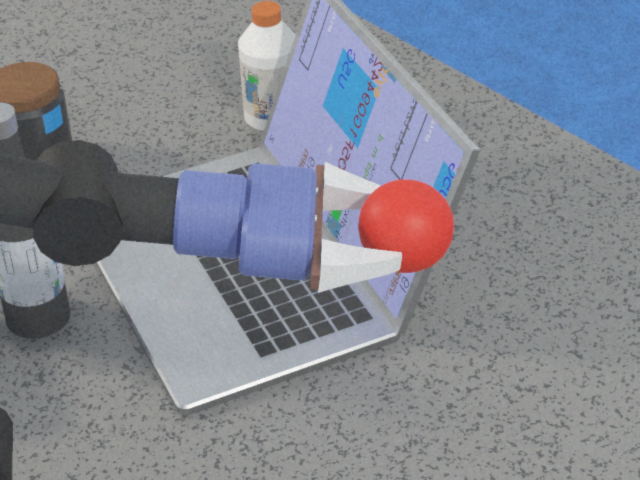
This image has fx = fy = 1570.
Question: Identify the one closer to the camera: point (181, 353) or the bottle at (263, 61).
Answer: point (181, 353)

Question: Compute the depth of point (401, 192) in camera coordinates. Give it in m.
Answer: 1.08m

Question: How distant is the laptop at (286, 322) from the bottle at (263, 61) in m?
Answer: 0.32m

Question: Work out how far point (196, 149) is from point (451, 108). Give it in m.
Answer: 0.28m

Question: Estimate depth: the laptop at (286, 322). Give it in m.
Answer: 1.42m

